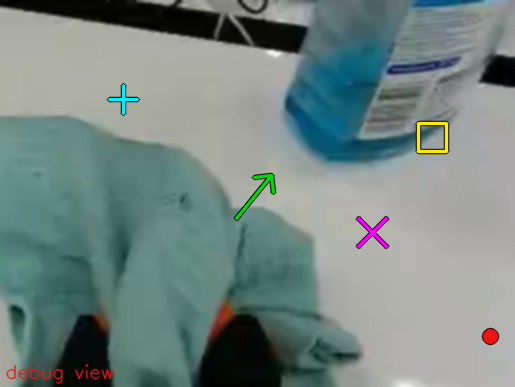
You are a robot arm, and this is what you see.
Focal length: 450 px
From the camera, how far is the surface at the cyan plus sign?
It's 11.3 inches away.
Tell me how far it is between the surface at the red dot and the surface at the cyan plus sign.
It comes to 9.3 inches.
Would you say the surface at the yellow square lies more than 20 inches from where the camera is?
nope
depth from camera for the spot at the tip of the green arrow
Close to 10.6 inches.
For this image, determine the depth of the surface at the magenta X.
I'd say 10.0 inches.
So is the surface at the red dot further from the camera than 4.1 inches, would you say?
yep
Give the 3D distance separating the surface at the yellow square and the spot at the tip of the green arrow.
approx 4.2 inches
